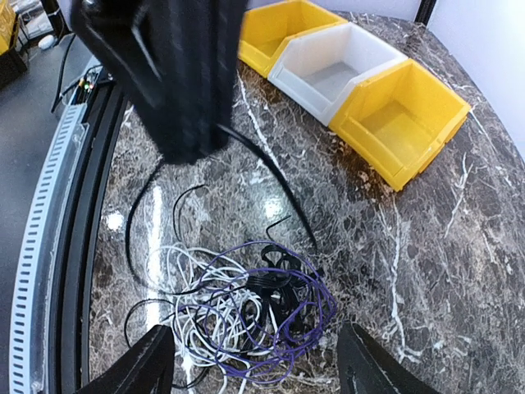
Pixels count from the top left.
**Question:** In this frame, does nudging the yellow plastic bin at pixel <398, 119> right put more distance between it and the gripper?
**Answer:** yep

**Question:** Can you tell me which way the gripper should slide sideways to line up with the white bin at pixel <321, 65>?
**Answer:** right

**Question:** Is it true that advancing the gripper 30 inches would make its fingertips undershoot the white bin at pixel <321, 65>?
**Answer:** nope

